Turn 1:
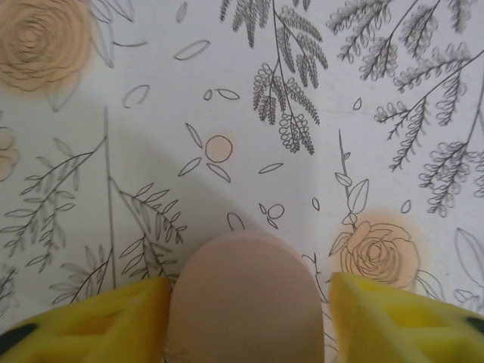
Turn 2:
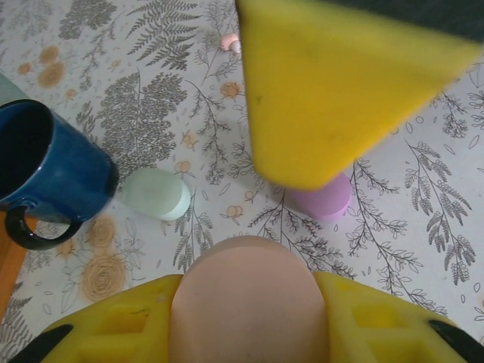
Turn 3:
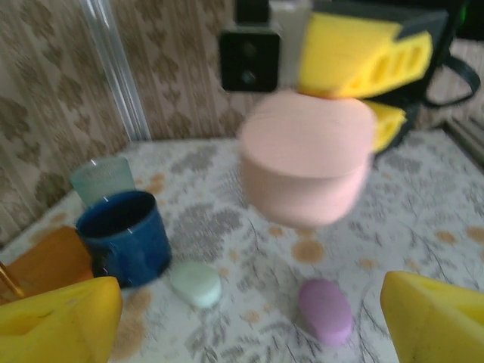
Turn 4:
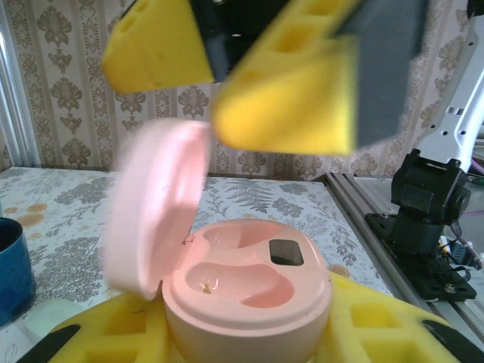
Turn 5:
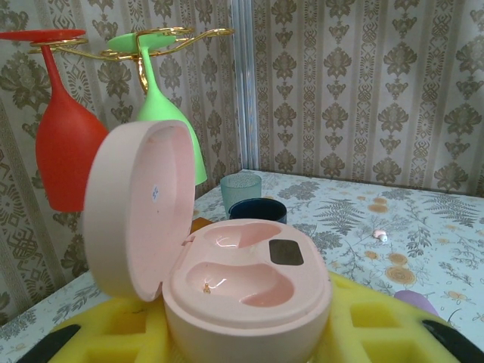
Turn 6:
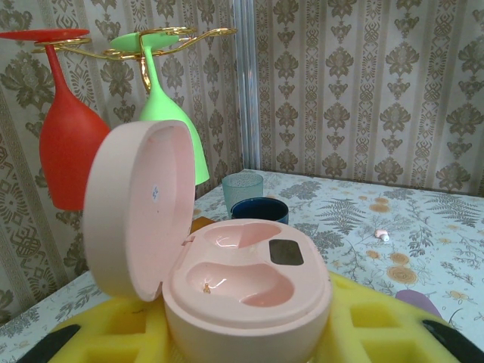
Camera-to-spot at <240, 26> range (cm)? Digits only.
79.5
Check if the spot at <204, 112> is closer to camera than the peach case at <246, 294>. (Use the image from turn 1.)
No
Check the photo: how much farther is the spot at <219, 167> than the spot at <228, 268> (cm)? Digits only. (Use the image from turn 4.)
65.6
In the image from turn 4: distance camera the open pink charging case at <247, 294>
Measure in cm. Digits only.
6.5
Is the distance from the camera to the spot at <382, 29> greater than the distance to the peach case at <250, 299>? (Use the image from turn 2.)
No
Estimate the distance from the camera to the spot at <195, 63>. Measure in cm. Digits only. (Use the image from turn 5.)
68.1
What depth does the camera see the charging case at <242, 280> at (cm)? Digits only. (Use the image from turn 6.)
6.9
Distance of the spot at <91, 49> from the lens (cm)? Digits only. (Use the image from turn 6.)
45.6
